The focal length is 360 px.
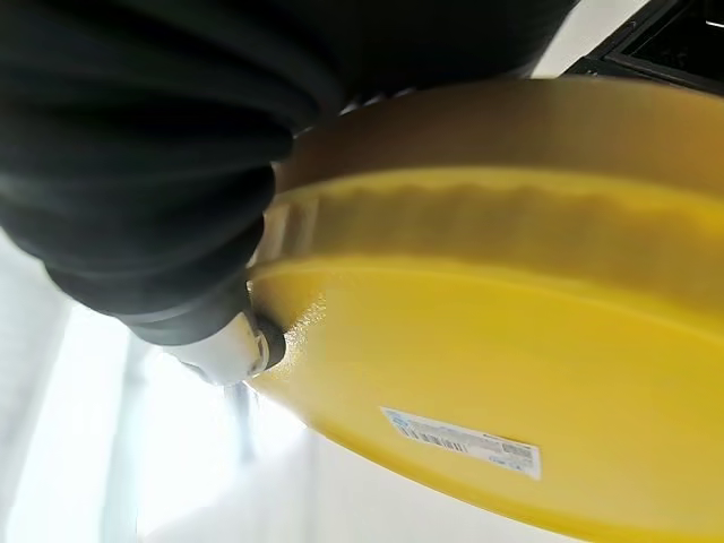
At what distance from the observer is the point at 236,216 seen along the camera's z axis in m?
0.06

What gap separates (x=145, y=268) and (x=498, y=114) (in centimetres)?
6.7

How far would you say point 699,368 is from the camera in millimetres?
68

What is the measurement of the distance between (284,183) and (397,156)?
0.03 metres

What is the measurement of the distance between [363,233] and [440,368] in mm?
56

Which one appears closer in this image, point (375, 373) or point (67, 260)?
point (67, 260)

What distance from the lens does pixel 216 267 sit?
7.0cm

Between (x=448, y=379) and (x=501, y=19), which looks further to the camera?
(x=448, y=379)

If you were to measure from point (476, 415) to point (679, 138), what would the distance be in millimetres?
100

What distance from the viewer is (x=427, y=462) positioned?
0.636 ft

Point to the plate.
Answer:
(487, 339)

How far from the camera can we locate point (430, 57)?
0.06 meters

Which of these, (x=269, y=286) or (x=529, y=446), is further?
(x=529, y=446)

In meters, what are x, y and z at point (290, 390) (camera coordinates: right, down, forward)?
(-0.027, 0.050, 0.176)

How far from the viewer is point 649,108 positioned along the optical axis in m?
0.06

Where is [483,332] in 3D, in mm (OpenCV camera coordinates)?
(33, 10, 84)

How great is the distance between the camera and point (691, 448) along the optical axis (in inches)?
3.79

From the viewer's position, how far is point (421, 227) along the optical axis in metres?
0.06
